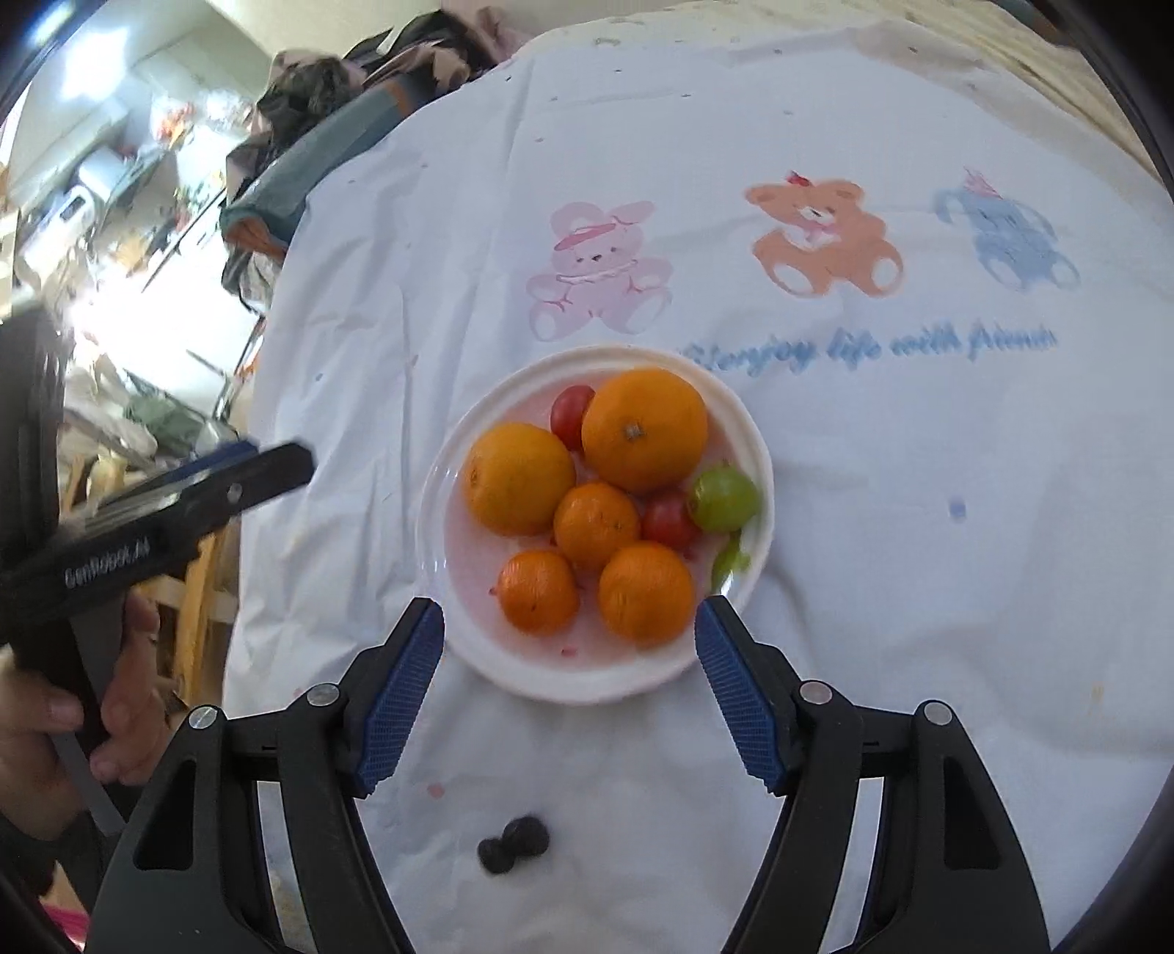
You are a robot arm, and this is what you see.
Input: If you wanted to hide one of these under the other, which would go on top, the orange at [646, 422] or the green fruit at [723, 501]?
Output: the orange
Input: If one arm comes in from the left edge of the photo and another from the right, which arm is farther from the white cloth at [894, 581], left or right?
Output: left
